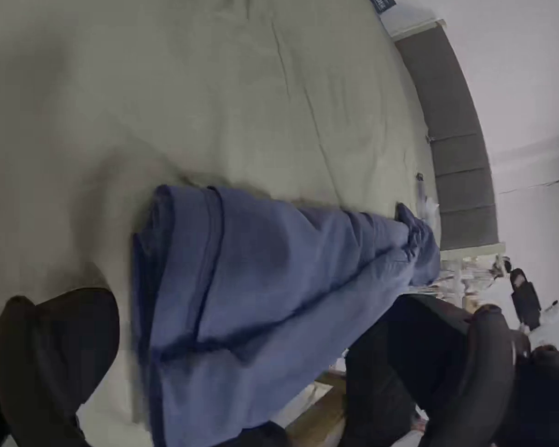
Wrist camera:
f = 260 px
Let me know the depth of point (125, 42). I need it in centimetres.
Roughly 9.3 centimetres from the viewpoint.

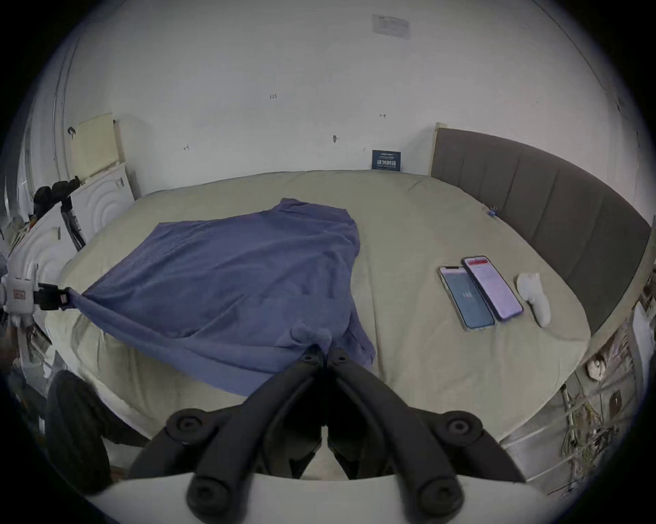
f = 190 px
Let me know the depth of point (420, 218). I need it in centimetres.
Roughly 49.2 centimetres from the viewpoint.

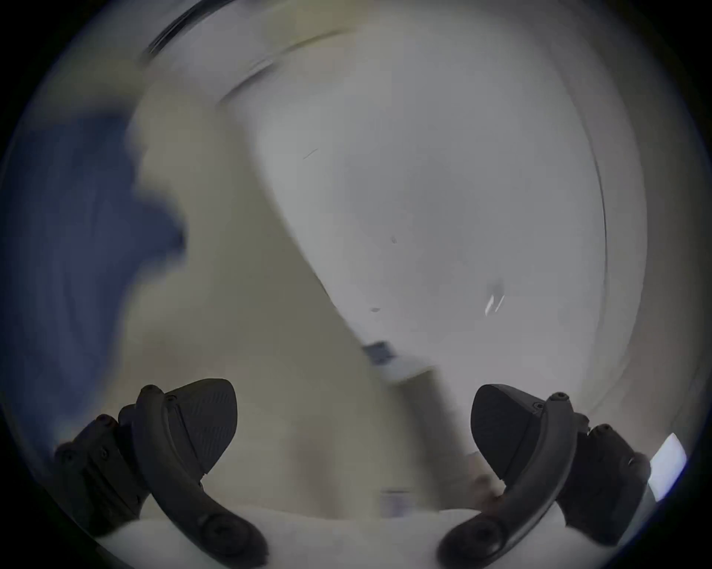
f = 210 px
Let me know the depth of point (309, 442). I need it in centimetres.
Roughly 39.5 centimetres from the viewpoint.

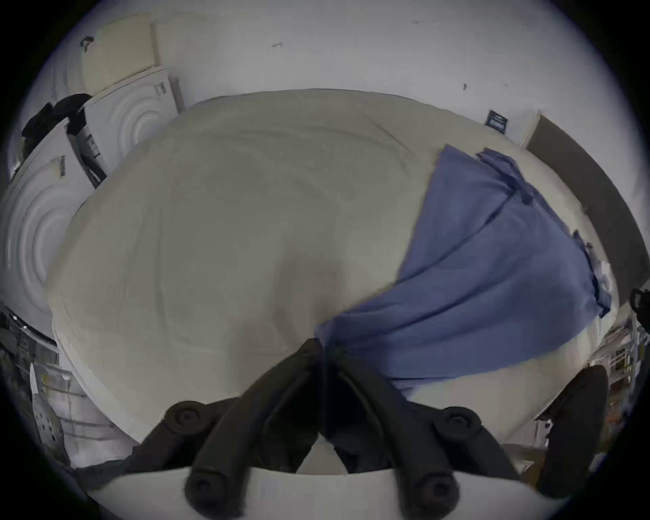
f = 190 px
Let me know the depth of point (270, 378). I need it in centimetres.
Roughly 6.9 centimetres from the viewpoint.

